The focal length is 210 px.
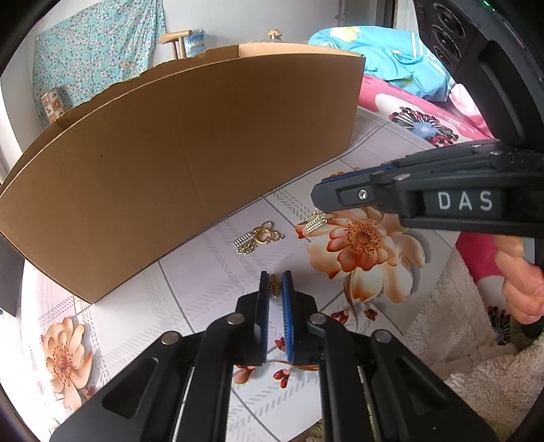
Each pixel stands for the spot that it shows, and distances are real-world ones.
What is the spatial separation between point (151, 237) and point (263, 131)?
10.2 centimetres

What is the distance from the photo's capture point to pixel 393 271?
0.13 metres

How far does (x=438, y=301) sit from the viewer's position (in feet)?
0.37

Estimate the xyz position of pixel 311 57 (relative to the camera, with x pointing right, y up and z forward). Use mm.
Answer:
(26, 112, 100)

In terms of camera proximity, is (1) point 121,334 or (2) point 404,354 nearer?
(2) point 404,354

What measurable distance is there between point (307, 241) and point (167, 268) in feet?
0.34

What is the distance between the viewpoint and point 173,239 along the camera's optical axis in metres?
0.14

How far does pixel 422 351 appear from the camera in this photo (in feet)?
0.31

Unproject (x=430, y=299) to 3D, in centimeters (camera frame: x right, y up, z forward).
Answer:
(11.6, -5.2, 11.5)

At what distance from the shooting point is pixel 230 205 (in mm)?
156

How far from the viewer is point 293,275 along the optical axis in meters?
0.13

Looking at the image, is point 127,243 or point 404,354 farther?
point 127,243

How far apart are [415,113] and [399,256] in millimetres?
281

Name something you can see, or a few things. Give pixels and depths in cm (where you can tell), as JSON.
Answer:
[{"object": "fluffy white towel", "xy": [476, 357]}, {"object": "small gold butterfly charm", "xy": [274, 288]}, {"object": "floral plaid cloth", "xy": [204, 272], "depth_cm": 13.6}]

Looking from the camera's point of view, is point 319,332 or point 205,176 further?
point 205,176

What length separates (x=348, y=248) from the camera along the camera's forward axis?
0.476ft

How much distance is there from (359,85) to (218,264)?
0.20m

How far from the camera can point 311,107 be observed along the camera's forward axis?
13.6 cm
